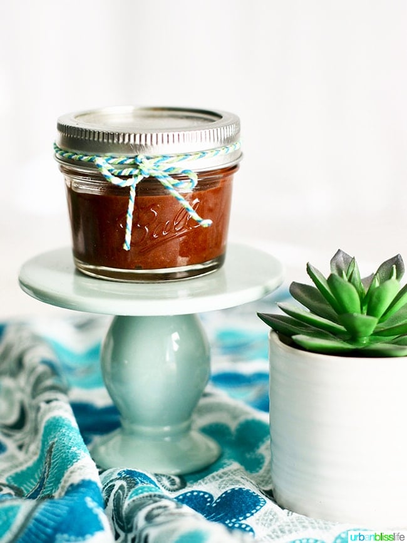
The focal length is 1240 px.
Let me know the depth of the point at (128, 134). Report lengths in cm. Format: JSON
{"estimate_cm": 46}
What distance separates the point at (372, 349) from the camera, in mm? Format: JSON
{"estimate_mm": 438}
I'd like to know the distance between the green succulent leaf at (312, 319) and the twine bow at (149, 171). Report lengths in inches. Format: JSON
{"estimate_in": 3}
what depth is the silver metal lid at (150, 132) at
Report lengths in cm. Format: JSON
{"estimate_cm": 46}
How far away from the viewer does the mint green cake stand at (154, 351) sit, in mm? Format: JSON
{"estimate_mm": 505}
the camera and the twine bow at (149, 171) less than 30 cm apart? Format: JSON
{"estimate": false}
